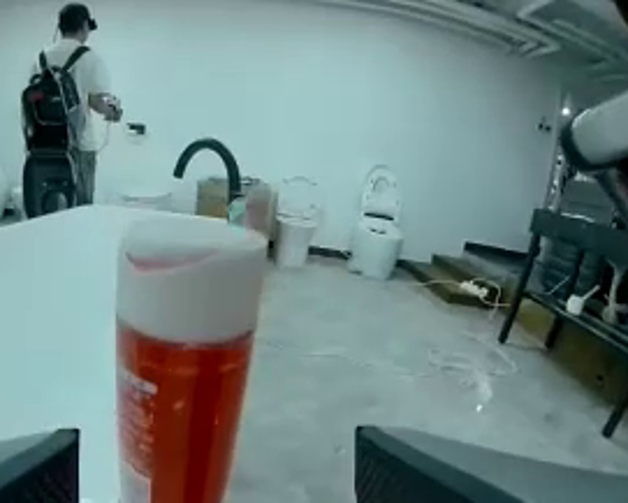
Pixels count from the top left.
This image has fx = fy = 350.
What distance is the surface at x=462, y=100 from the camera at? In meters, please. 3.49 m.
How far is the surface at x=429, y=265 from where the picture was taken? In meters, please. 3.64 m.
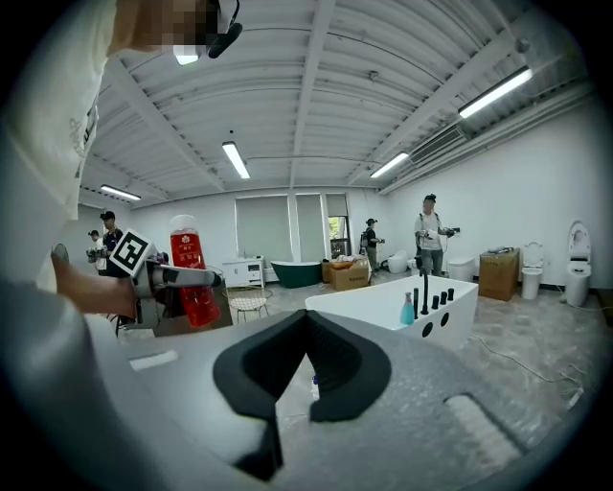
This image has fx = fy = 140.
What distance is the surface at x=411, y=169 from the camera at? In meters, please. 2.90 m.
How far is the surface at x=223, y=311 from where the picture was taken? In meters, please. 1.29 m.
